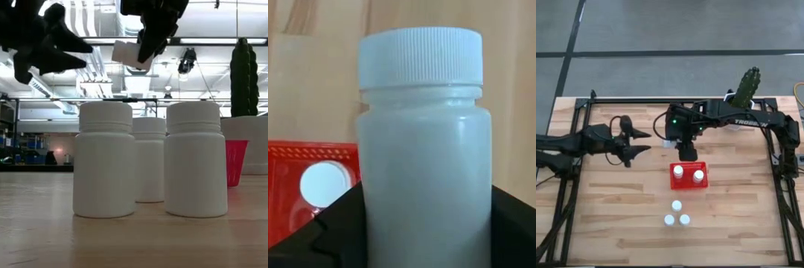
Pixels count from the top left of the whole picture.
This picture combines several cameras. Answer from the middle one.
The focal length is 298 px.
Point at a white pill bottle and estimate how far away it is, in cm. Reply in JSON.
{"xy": [425, 156], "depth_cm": 7.4}
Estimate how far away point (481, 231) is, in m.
0.08
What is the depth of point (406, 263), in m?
0.08
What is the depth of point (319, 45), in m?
0.32
